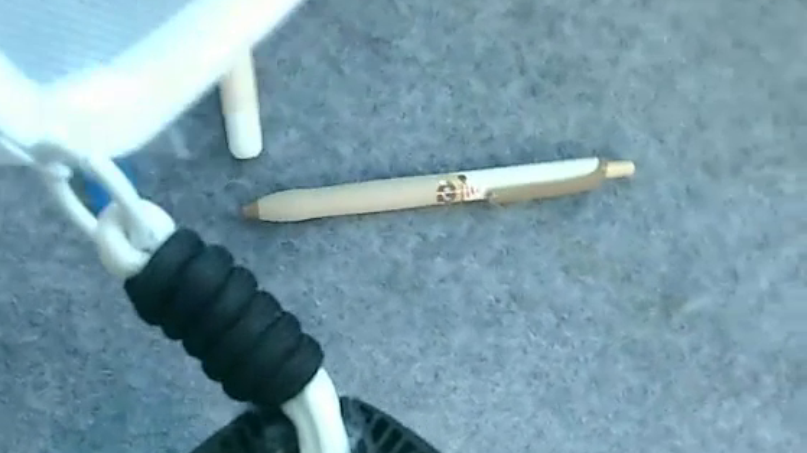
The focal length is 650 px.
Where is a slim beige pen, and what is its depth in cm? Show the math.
Pixel: (439, 188)
Endpoints: (243, 211), (635, 171)
Span in pixels = sqrt((635 - 243)^2 + (211 - 171)^2) = 394 px
Physical span: about 14.8 cm
Depth = focal length * physical span / span in pixels = 650 * 14.8 / 394 = 24.4 cm
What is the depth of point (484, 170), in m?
0.239
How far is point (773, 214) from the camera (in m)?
0.263
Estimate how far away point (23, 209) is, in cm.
22.3
